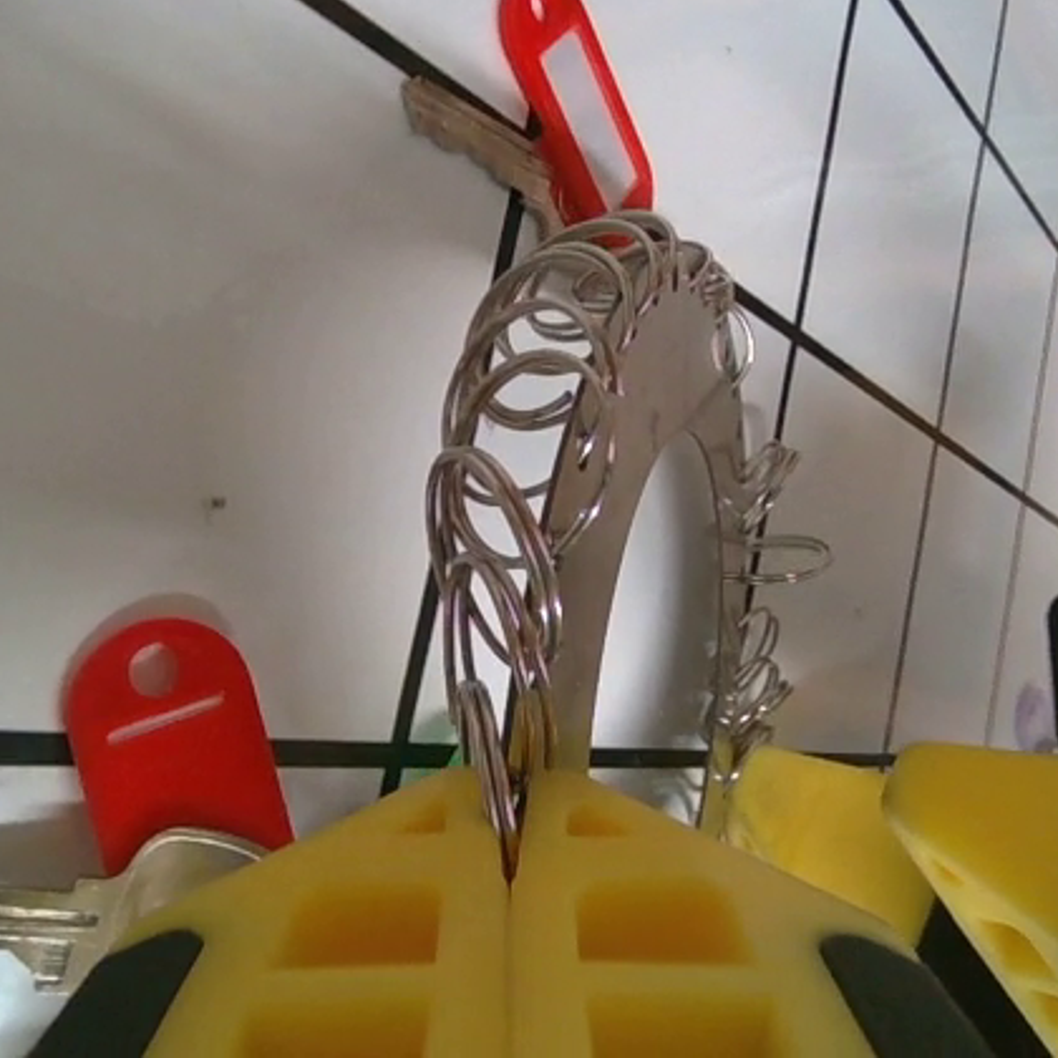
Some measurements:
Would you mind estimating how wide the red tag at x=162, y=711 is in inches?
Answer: Roughly 0.9 inches.
